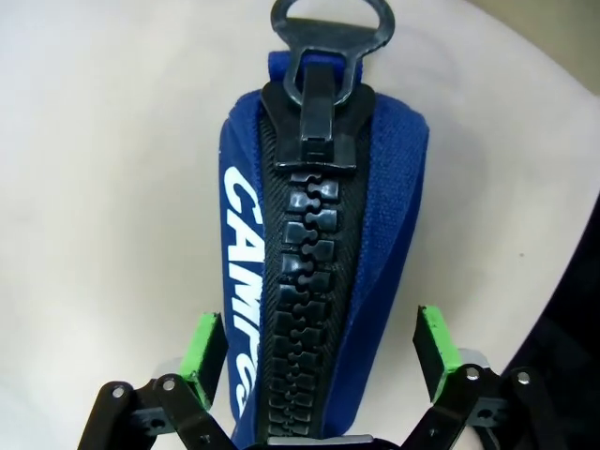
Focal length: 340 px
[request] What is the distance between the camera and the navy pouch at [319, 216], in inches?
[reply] 3.6
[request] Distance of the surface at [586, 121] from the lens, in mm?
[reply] 150
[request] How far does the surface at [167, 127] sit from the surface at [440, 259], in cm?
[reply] 16.2
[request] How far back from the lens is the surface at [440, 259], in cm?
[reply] 17.9
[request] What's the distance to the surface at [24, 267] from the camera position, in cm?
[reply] 18.6
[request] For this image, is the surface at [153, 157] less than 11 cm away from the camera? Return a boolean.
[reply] false
